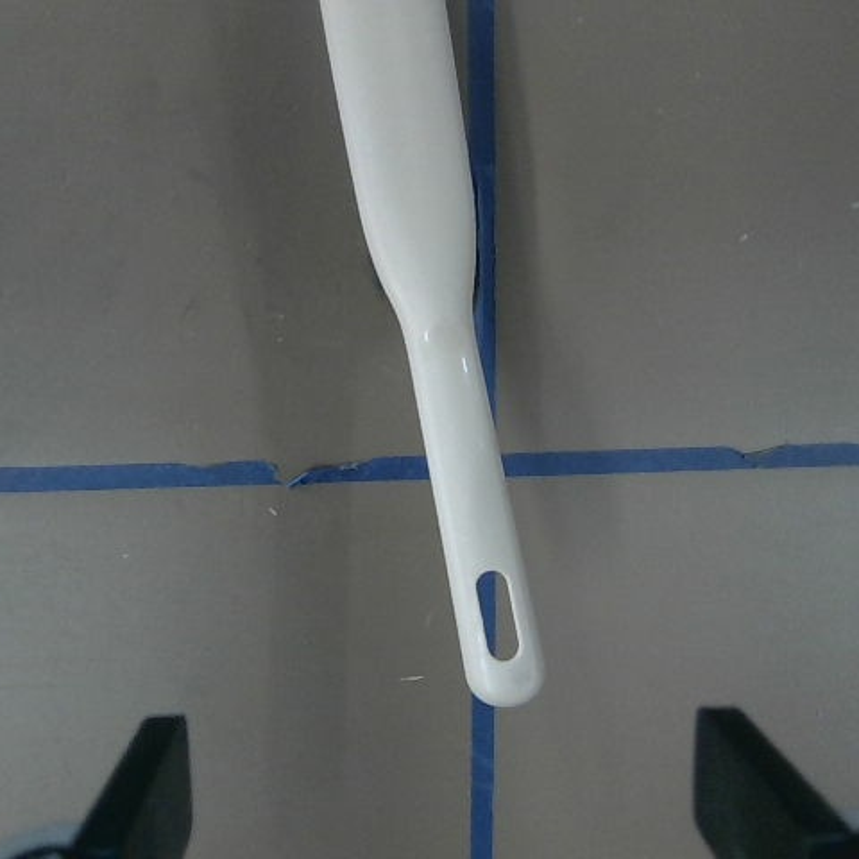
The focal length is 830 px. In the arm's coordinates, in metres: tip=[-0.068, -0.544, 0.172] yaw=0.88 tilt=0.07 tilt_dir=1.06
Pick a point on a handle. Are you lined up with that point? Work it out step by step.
Handle: pixel (469, 484)
Spot straight below the gripper: (375, 539)
Offset right in the image ~ 0.025 m
Offset up in the image ~ 0.034 m
Image right, in the arm's axes = (cos(yaw), sin(yaw)) = (cos(0.88), sin(0.88)) = (0.637, 0.771)
Image up, in the arm's axes = (-sin(yaw), cos(yaw)) = (-0.771, 0.637)
Move = offset right * image right + offset up * image up = 0.025 * (0.637, 0.771) + 0.034 * (-0.771, 0.637) = (-0.010, 0.041) m
Target = tip + move = (-0.068, -0.544) + (-0.010, 0.041) = (-0.078, -0.503) m
Distance to move = sqrt((-0.010)**2 + 0.041**2) = 0.042 m
Lined up (within 0.02 m)? 0.042 >= 0.02, so no
